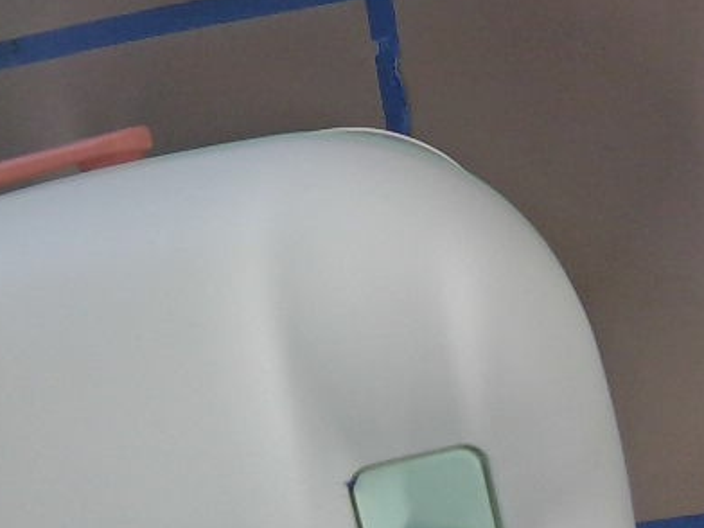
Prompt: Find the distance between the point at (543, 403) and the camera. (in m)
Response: About 0.152 m from the camera.

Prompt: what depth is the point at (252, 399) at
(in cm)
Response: Around 14.9 cm.

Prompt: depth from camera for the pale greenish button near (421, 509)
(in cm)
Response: Roughly 14.9 cm.

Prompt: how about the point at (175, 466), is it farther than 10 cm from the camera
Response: Yep.

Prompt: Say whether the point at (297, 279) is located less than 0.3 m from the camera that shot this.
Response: Yep.

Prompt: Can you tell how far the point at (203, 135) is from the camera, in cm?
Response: Roughly 32.3 cm.

